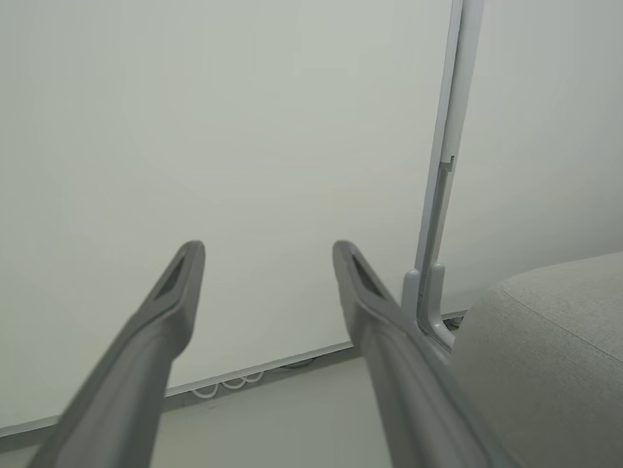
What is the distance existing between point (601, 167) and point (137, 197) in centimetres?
119.9

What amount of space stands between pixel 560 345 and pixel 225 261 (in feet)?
1.70

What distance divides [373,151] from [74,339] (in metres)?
0.64

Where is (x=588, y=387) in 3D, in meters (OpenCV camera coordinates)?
(0.335, 0.186, 0.434)

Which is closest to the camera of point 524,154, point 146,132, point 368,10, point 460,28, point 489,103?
point 146,132

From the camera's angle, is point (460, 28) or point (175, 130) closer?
point (175, 130)

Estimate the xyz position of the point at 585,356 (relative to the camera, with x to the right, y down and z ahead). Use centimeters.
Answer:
(34.1, 15.2, 44.8)

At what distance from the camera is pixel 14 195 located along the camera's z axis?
0.44m

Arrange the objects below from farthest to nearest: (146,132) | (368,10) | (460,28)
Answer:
(460,28) → (368,10) → (146,132)

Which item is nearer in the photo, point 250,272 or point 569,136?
point 250,272

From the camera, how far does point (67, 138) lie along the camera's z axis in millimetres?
449

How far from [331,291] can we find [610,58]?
894 millimetres

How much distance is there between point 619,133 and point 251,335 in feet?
3.71

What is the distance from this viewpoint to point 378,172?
0.69 m

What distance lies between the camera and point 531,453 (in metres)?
0.50

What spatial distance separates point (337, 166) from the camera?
651mm

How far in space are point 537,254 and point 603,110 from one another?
0.41m

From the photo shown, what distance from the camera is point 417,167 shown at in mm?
733

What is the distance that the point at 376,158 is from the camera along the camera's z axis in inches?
26.82

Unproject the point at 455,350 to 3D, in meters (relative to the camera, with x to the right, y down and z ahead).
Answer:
(0.261, 0.213, 0.652)

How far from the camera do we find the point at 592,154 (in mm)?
965

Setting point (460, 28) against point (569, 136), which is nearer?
point (460, 28)

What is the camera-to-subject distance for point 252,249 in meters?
0.64
